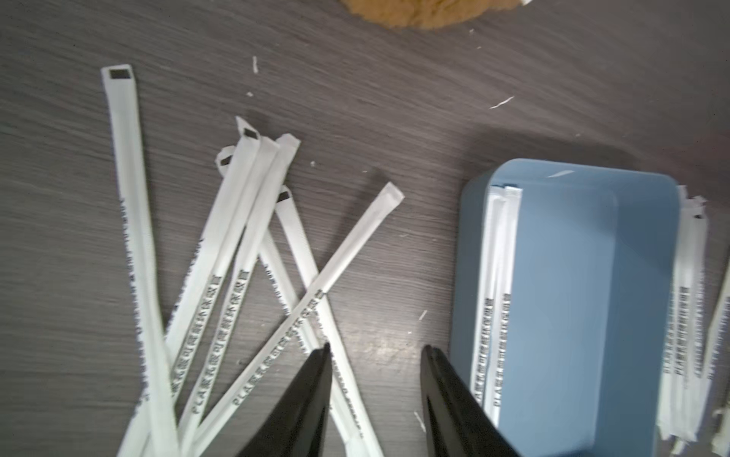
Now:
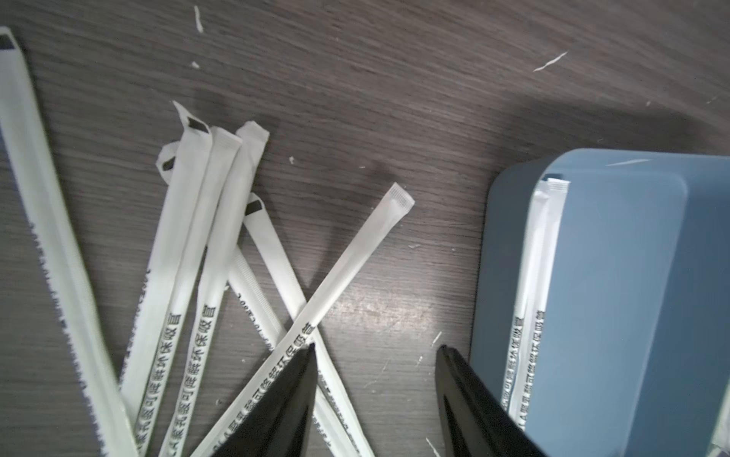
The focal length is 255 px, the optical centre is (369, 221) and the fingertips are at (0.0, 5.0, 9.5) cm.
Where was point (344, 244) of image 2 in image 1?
[348, 230]
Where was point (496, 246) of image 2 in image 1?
[468, 238]
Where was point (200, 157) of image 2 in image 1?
[249, 157]
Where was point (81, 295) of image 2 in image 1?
[147, 257]
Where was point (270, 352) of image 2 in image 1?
[286, 317]
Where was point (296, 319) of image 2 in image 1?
[310, 288]
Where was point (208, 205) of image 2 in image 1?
[251, 192]
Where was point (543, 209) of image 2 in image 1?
[503, 209]
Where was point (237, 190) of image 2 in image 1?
[274, 181]
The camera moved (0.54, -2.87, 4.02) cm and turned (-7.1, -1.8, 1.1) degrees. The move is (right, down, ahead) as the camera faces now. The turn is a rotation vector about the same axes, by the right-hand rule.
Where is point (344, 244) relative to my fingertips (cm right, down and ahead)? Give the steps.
Same point in image 1: (348, 230)
Lens distortion: small
Corrected for the turn = (348, 230) rotated by (7.1, 1.8, -1.1) degrees = (356, 199)
Shift in y = 199 - 244 = -45 px
Pixels from centre = 199 - 221 = -22 px
Depth = (focal length × move down - pixels from centre × move ahead) / shift = (255 × (-2.87) - (-22) × 4.02) / (-45) = (-731.85 - (-88.44)) / (-45) = -643.41 / (-45) = 14.3 cm
Right of the camera = (x - centre x) × depth / focal length = (344 - 369) × 14.3 / 255 = -1.4 cm
Down from the camera = (y - centre y) × depth / focal length = (244 - 221) × 14.3 / 255 = 1.3 cm
Offset = (right, down, depth) - fingertips = (-1.4, 1.3, 14.3) - (0.0, 5.0, 9.5) = (-1.4, -3.7, 4.8) cm
Is that point where the fingertips would close? no
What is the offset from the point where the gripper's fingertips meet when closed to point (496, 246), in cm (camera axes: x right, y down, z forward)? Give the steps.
Same point in image 1: (468, 238)
Lens distortion: small
Corrected for the turn = (468, 238) rotated by (7.1, 1.8, -1.1) degrees = (477, 204)
Shift in y = 204 - 246 = -42 px
Pixels from centre = 204 - 221 = -17 px
Depth = (focal length × move down - pixels from centre × move ahead) / shift = (255 × (-2.87) - (-17) × 4.02) / (-42) = (-731.85 - (-68.34)) / (-42) = -663.51 / (-42) = 15.8 cm
Right of the camera ≈ 7.9 cm
Down from the camera ≈ 1.4 cm
Offset = (right, down, depth) - fingertips = (7.9, 1.4, 15.8) - (0.0, 5.0, 9.5) = (7.9, -3.6, 6.3) cm
Is that point where the fingertips would close? no
